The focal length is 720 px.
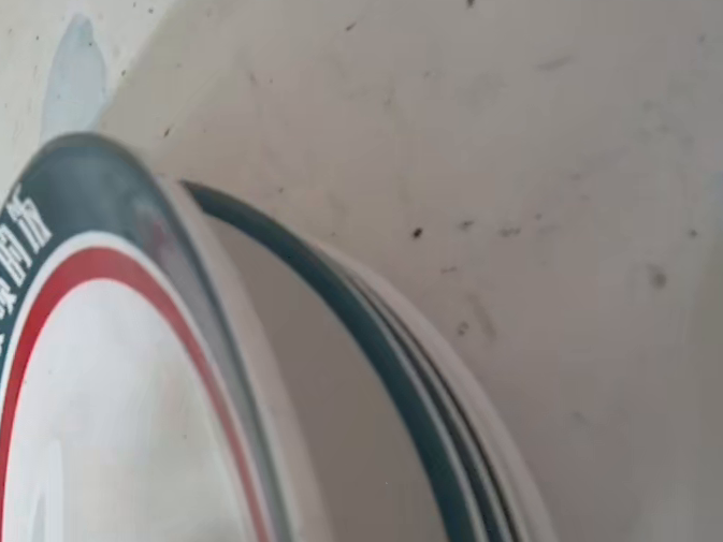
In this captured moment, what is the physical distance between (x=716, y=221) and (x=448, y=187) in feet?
0.14

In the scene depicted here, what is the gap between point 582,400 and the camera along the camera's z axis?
139 millimetres

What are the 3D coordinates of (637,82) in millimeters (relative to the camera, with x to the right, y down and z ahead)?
(42, -28, 145)

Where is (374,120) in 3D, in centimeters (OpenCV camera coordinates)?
(0.1, -2.9, 16.8)

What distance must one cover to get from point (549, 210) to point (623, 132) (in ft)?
0.05

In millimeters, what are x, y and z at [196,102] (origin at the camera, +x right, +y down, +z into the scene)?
(-45, -42, 196)

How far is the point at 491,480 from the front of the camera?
113mm

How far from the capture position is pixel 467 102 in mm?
159

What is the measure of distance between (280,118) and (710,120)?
0.08 meters

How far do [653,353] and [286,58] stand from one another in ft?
0.33

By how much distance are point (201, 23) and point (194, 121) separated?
0.98 inches

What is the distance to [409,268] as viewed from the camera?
0.16m

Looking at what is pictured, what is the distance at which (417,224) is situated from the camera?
159mm

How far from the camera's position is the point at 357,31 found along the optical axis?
0.17m

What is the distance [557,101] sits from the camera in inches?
5.93

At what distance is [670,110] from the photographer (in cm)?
14.2

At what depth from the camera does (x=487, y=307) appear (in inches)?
5.88
